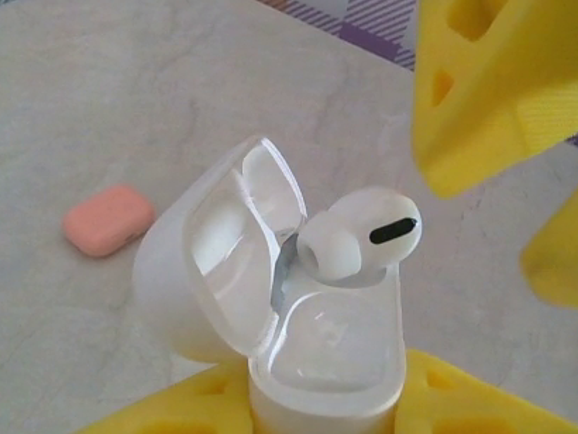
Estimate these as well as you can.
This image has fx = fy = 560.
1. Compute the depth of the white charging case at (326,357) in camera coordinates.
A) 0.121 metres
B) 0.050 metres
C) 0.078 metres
C
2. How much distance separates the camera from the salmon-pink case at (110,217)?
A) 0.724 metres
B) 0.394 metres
B
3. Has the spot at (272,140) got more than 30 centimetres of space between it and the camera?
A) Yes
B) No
A
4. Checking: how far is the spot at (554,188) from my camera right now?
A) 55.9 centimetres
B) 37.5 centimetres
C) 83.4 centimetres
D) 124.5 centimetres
A
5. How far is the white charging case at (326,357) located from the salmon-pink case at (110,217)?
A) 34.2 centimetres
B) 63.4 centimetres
A
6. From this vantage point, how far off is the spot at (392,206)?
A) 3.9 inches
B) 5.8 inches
A
